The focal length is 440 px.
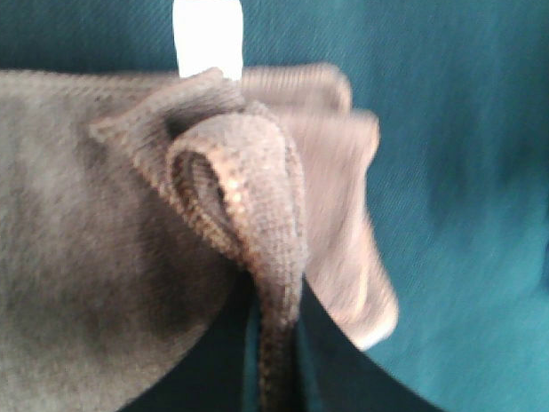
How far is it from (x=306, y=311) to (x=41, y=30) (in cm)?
11.3

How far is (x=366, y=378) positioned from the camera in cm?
7.2

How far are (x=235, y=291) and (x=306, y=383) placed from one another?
3.8 cm

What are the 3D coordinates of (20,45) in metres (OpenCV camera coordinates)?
(-0.075, -0.047, 0.128)

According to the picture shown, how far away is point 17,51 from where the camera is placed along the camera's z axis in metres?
0.127

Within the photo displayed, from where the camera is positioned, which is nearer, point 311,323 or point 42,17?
point 311,323

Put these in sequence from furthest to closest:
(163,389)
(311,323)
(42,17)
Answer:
(42,17), (311,323), (163,389)

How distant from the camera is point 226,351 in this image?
8.0cm

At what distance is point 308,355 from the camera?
0.257 ft

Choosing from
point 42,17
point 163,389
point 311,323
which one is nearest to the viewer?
point 163,389

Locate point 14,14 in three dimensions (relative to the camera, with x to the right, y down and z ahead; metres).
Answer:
(-0.076, -0.056, 0.126)

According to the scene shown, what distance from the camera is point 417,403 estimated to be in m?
0.064

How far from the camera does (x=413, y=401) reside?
0.213 feet

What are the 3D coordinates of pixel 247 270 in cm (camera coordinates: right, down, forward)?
(-0.7, 1.7, 11.5)

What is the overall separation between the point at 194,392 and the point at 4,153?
86 mm

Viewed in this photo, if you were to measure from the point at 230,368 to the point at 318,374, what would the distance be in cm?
1.4

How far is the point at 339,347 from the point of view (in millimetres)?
82

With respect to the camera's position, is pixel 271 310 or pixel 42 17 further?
pixel 42 17

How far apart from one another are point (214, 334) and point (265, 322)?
0.061 ft

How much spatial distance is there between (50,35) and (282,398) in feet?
0.400

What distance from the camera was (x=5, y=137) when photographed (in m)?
0.114

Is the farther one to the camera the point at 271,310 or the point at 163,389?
the point at 271,310

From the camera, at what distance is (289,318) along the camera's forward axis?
94mm
